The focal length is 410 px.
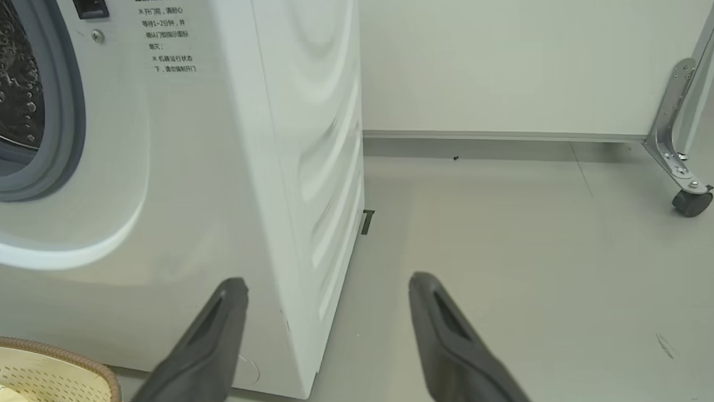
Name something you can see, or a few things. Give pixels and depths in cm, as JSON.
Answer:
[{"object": "bare grey floor", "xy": [546, 310], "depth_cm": 63.3}, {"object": "metal caster leg", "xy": [664, 135], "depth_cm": 89.7}, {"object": "washing machine", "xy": [297, 144], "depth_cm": 37.4}, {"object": "white partition panel", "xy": [529, 35], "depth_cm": 83.3}]

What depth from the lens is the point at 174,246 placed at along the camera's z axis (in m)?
0.360

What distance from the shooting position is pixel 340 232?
1.928ft

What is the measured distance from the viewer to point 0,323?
1.732 ft

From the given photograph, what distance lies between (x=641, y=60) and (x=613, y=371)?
604mm

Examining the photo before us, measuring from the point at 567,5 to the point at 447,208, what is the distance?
1.384 feet

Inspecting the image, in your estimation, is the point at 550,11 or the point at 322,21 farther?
the point at 550,11

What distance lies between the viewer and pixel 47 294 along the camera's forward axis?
453 millimetres

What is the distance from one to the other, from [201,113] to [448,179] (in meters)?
0.726

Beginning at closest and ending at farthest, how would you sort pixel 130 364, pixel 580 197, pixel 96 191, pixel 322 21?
pixel 96 191
pixel 322 21
pixel 130 364
pixel 580 197

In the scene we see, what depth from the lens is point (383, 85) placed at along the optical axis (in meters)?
0.922

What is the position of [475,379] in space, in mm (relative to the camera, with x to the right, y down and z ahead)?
(24, 36, 83)

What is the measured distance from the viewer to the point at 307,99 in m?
0.393

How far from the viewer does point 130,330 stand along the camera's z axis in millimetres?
466

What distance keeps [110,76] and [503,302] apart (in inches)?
23.23

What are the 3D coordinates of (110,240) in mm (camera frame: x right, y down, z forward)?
(-243, 39, 388)

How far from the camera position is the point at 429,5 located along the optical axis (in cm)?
82.3

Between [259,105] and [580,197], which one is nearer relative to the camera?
[259,105]
